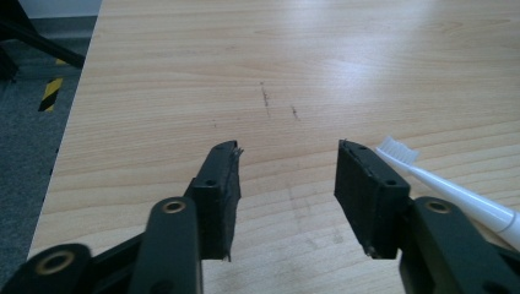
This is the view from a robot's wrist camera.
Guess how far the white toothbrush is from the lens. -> 14.9 cm
